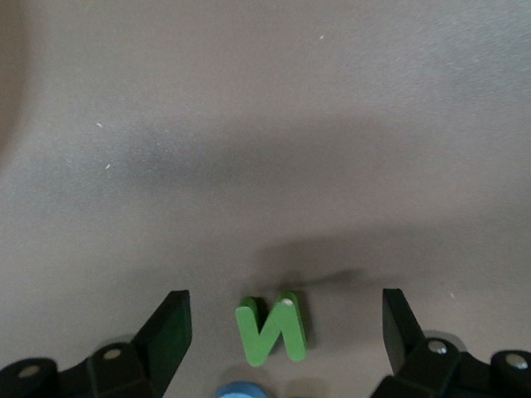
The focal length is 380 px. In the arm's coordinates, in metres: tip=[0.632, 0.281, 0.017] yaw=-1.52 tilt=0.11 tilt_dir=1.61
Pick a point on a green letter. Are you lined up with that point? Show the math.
Green letter: at (283, 321)
Spot straight below the gripper: (293, 280)
Offset right in the picture ≈ -0.004 m
Offset up in the picture ≈ -0.018 m
Picture right, in the arm's axes = (cos(yaw), sin(yaw)) = (cos(-1.52), sin(-1.52)) = (0.051, -0.999)
Picture up, in the arm's axes = (-sin(yaw), cos(yaw)) = (0.999, 0.051)
Move = offset right × picture right + offset up × picture up = -0.004 × (0.051, -0.999) + (-0.018) × (0.999, 0.051) = (-0.018, 0.003) m
Goal = tip + move = (0.632, 0.281) + (-0.018, 0.003) = (0.614, 0.284) m
Length of the move = √((-0.018)² + 0.003²) = 0.018 m
Lined up (within 0.02 m)? 0.018 < 0.02, so yes
